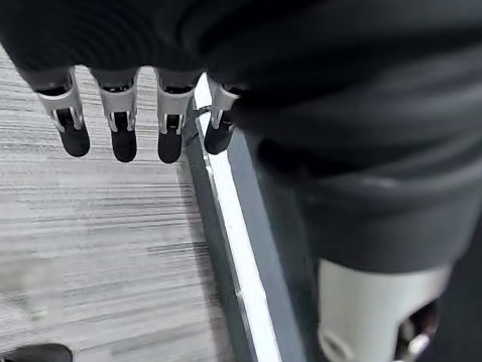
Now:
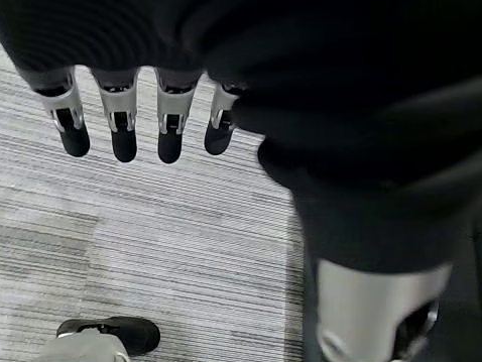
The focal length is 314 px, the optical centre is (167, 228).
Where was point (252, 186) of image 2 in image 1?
hidden
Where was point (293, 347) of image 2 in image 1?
[203, 248]
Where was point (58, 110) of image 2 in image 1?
on the gripper
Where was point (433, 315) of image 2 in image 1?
on the gripper
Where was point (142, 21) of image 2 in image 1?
on the gripper
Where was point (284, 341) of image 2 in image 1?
[195, 245]
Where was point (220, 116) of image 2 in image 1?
on the gripper
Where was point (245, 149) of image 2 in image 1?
hidden
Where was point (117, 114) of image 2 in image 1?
on the gripper
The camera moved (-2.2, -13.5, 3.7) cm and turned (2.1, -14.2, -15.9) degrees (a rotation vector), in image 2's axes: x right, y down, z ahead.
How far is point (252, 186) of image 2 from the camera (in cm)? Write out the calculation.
Same point in image 1: hidden, so can't triangulate
Depth ≈ 74.5 cm
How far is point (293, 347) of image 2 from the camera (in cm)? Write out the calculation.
Same point in image 1: (203, 248)
Lens distortion: small
With the camera's turn undone = (203, 248) rotated by (-2.1, 14.2, 15.9) degrees = (276, 282)
Parallax in y = 282 - 347 = -65 px
Pixels from centre = 282 - 228 = 54 px
Depth = (focal length · move down - pixels from centre · move ahead) / parallax = (314 · (-13.5) - 54 · 3.7) / (-65) = (-4239 - 199.8) / (-65) = -4438.8 / (-65) = 68.3 cm
